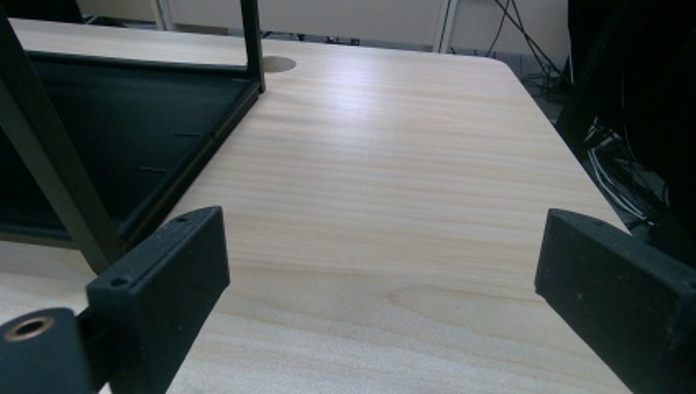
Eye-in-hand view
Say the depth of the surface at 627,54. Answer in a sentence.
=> The surface at 627,54 sits 36.5 inches from the camera.
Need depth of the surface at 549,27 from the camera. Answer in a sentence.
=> The distance between the lens and the surface at 549,27 is 47.5 inches.
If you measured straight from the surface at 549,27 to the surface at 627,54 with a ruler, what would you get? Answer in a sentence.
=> The distance from the surface at 549,27 to the surface at 627,54 is 13.9 inches.
